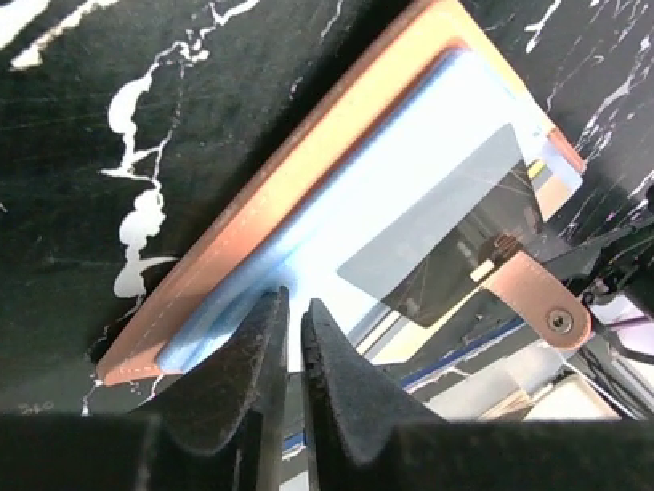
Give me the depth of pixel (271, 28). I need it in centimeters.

9.4 cm

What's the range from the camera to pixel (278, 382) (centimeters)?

8.9 cm

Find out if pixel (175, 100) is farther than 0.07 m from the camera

Yes

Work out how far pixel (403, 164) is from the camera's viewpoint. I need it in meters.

0.131 m

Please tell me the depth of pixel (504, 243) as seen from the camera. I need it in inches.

7.9 in

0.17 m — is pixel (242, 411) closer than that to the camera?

Yes

